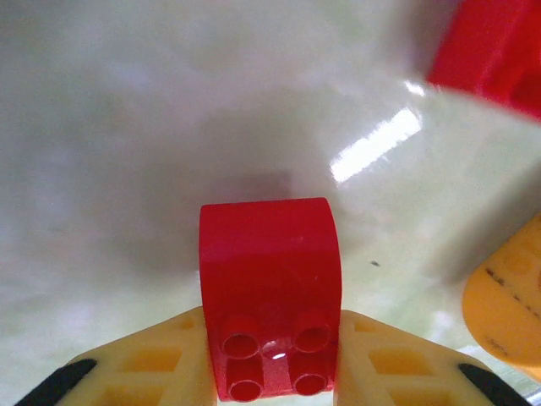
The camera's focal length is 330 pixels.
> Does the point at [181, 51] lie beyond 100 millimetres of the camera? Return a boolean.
False
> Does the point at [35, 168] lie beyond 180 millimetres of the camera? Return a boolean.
False
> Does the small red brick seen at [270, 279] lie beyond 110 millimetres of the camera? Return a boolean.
False
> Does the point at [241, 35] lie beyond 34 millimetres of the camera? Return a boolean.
True
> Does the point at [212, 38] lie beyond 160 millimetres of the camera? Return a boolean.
False
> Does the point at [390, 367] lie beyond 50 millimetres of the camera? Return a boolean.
True
